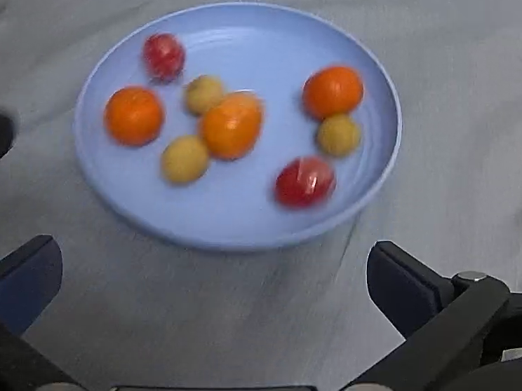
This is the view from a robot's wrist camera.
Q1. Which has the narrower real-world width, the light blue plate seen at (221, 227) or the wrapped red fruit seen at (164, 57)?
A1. wrapped red fruit

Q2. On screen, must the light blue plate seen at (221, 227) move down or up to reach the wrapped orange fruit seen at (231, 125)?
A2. up

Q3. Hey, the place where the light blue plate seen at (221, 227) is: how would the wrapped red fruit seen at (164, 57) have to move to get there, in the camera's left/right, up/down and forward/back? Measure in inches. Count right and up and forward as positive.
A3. 1.5, -4.0, -2.5

